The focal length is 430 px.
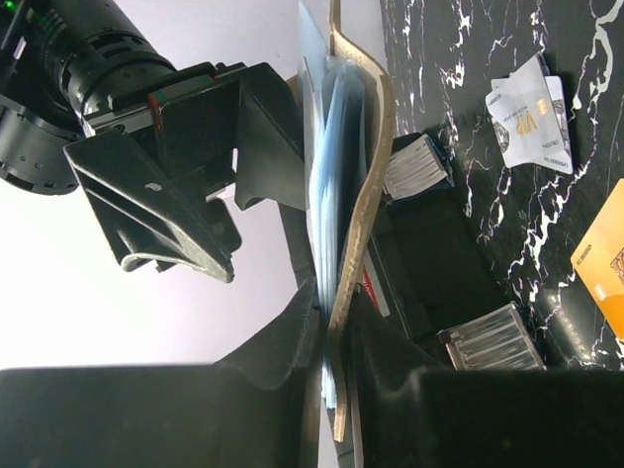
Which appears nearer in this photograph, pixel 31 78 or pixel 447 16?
pixel 31 78

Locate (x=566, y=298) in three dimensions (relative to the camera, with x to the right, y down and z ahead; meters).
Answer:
(0.180, 0.046, 0.289)

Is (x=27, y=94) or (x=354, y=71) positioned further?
(x=27, y=94)

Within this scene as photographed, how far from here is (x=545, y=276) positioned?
1.027 feet

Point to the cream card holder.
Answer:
[370,176]

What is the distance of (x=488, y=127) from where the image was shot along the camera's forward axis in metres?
0.33

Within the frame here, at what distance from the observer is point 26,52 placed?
9.80 inches

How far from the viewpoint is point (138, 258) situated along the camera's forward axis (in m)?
0.22

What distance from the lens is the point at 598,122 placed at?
0.20 metres

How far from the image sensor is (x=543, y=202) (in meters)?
0.28

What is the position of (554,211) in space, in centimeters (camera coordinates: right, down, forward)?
(15.8, -1.5, 26.8)

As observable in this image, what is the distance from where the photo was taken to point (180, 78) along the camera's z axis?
0.20 metres

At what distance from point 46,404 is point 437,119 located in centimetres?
47.9

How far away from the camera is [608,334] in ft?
0.81

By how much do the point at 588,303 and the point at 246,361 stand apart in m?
0.26

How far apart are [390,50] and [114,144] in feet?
1.65

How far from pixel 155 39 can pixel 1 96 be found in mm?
420

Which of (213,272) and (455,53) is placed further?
(455,53)
